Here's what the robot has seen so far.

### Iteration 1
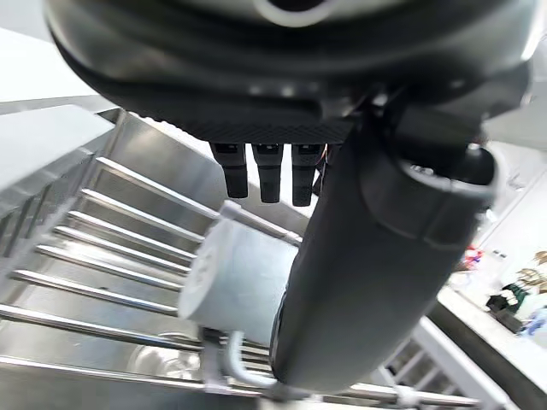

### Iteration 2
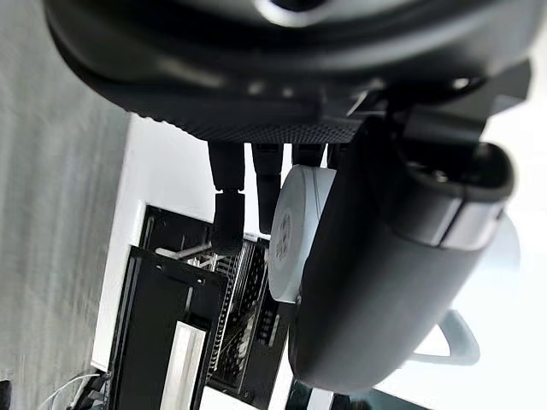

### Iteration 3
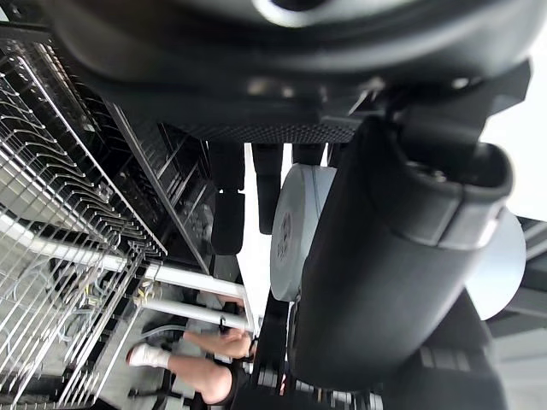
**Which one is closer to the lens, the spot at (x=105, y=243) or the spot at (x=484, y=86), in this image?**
The spot at (x=484, y=86)

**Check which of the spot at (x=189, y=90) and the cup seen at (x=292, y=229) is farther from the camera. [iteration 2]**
The cup seen at (x=292, y=229)

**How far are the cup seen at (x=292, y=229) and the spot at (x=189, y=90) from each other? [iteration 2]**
About 63 millimetres

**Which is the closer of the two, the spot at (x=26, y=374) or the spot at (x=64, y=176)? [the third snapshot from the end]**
The spot at (x=26, y=374)

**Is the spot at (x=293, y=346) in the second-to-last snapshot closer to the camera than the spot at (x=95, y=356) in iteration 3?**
Yes

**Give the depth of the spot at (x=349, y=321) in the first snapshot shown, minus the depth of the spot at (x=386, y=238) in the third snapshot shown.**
23 millimetres

